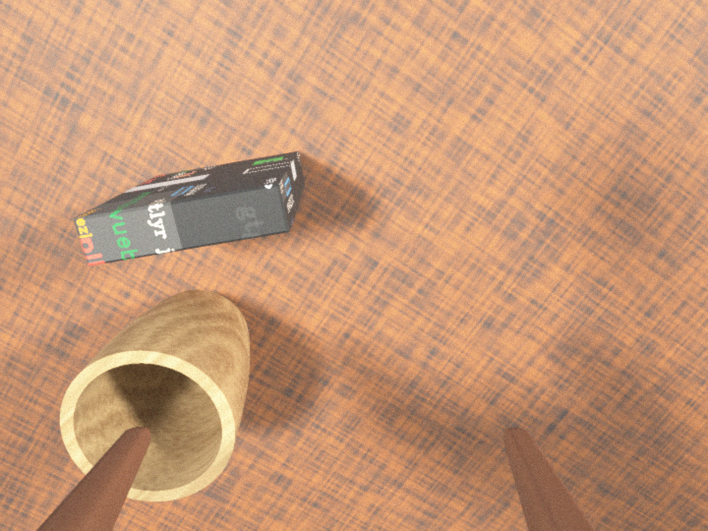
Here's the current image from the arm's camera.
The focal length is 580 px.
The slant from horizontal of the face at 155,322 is 87 degrees.
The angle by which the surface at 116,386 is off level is 86 degrees.
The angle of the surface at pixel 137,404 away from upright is 5 degrees.
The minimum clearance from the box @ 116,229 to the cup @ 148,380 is 1.3 inches.
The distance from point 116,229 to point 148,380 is 4.2 inches.
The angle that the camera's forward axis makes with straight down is 17 degrees.
